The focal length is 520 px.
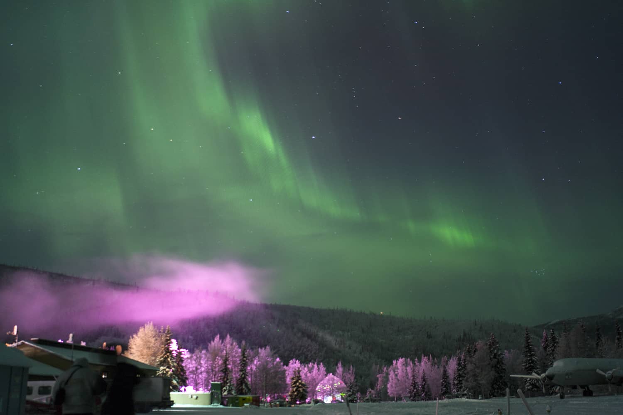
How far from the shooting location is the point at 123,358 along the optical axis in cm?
668

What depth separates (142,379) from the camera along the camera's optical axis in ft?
22.8

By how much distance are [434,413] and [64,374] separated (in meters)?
28.6

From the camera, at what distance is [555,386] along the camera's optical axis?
78375 mm

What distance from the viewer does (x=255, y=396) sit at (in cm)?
7406

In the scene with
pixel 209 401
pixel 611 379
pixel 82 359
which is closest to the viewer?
pixel 82 359

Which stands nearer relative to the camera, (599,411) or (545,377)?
(599,411)

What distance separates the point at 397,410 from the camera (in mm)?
38500

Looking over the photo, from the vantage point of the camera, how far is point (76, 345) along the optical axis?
42844 mm

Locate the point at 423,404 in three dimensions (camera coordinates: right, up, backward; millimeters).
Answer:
(12330, -21630, -56844)

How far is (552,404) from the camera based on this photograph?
39250mm

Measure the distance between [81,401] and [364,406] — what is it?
4803 cm

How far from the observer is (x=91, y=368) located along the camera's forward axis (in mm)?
7012

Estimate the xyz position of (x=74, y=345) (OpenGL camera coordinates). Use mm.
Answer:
(-18643, -10865, -40750)

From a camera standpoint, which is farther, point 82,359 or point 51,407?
point 51,407

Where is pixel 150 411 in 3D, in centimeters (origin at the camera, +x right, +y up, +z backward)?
(-1345, -1714, -4341)

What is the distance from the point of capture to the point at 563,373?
166 feet

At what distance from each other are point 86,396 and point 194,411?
4025cm

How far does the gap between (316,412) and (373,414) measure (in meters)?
9.49

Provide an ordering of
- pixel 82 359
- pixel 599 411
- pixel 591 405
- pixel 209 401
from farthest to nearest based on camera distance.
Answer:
pixel 209 401, pixel 591 405, pixel 599 411, pixel 82 359

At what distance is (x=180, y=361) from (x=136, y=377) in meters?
72.6

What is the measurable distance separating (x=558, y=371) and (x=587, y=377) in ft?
9.24

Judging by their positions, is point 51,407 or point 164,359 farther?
point 164,359
